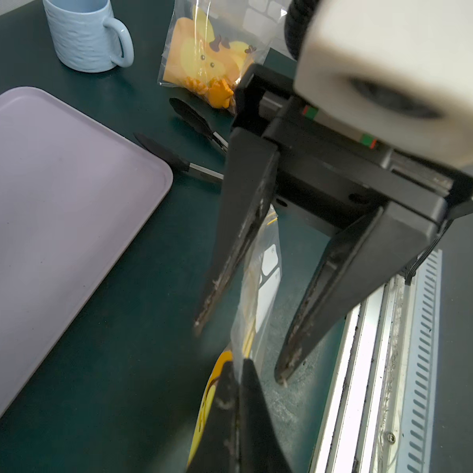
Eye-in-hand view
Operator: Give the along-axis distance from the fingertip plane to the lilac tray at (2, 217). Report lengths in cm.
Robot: 22.2 cm.
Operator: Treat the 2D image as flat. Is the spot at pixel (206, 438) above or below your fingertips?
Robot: Below.
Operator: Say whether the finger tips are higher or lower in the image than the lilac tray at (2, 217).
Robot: Lower.
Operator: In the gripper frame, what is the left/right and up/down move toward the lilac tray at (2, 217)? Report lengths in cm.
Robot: Left by 27.6 cm, down by 4.3 cm.
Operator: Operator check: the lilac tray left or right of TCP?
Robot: Left.
